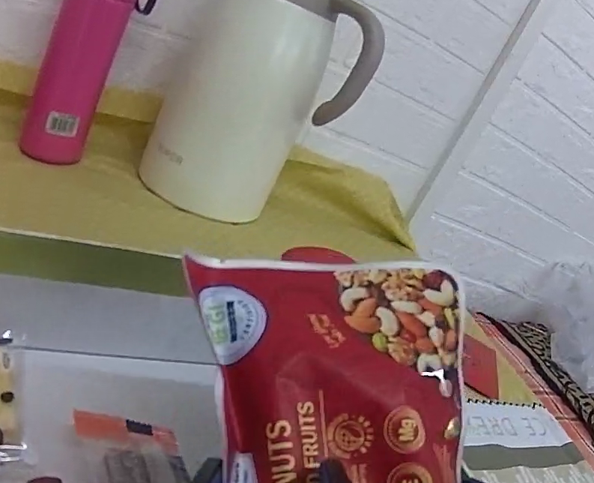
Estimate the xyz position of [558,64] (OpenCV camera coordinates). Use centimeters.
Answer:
(36.1, -26.1, 69.8)

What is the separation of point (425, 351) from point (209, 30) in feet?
1.285

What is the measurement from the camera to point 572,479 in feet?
1.282

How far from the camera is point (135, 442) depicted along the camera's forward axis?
0.222m

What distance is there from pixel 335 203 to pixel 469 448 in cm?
36.3

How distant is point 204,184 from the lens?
49.6cm

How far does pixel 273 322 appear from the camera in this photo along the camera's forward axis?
0.554 ft

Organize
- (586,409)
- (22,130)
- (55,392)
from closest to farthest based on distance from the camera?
(55,392), (22,130), (586,409)

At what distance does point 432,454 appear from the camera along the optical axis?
15.4cm

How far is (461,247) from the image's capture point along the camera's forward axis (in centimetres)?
82.5

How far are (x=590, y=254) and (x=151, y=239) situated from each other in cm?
85.0

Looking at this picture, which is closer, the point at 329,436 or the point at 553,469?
the point at 329,436

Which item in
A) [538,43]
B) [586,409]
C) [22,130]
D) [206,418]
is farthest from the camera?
[586,409]

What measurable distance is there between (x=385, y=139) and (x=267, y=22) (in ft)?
0.898

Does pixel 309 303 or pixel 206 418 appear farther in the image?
pixel 206 418

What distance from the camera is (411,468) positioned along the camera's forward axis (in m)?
0.151

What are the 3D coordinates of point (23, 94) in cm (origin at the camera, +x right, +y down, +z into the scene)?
(-26.1, -15.2, 48.3)

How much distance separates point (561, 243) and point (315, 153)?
519mm

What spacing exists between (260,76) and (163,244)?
165 millimetres

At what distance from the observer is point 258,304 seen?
0.171m

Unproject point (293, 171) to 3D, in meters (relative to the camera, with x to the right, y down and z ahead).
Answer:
(-0.004, -0.080, 0.633)

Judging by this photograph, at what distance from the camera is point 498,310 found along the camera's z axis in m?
0.940

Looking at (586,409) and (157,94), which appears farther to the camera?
(586,409)
